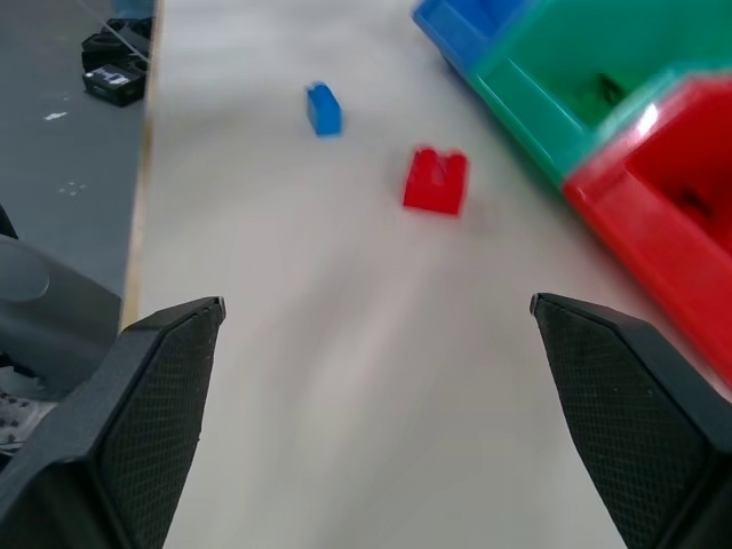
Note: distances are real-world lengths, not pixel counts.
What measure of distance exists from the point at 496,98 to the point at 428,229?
0.325ft

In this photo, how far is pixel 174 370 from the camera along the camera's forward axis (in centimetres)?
7.5

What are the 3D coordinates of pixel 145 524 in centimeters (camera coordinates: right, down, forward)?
(-3.1, 3.6, 6.4)

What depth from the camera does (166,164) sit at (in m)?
0.280

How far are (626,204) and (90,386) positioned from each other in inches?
8.67

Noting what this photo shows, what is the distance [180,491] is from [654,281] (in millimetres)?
198

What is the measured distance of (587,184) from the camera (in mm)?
216

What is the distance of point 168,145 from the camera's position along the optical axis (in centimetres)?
29.3

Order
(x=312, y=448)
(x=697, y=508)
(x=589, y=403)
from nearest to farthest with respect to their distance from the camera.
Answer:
(x=697, y=508) → (x=589, y=403) → (x=312, y=448)

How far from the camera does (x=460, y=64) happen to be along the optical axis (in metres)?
0.300

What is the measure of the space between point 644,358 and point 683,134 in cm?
18.4

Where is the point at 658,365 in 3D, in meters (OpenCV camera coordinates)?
(0.045, 0.014, 0.067)

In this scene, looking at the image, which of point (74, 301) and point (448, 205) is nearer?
point (448, 205)

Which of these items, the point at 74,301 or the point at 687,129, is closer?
the point at 687,129

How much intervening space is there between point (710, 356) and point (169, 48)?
43.1 cm

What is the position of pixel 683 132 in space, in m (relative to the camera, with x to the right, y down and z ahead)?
(0.145, -0.064, 0.200)

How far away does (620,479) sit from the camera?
71 mm

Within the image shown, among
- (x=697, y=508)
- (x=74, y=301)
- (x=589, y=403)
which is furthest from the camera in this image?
(x=74, y=301)

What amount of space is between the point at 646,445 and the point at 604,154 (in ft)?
0.601

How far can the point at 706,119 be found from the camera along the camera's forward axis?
198 millimetres

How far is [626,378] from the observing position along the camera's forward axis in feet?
0.229

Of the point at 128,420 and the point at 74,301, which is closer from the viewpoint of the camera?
the point at 128,420

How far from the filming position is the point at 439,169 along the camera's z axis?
0.239m
